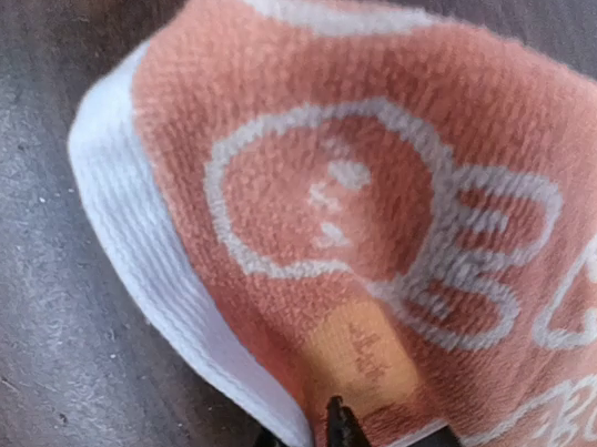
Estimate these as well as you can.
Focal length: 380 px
Seen from the camera, the surface at (x=161, y=344) lies at a depth of 9.3 cm.
The surface at (x=189, y=400) sits 9.4 cm from the camera.
The scene depth at the surface at (x=97, y=151) is 5.6 cm.
Between the surface at (x=111, y=354) and the surface at (x=434, y=305), the greater distance from the camera belongs to the surface at (x=111, y=354).
The z-distance from the camera to the surface at (x=225, y=256) is 7.4 cm.
Measured from the camera, the surface at (x=186, y=158) is 6.2 cm away.
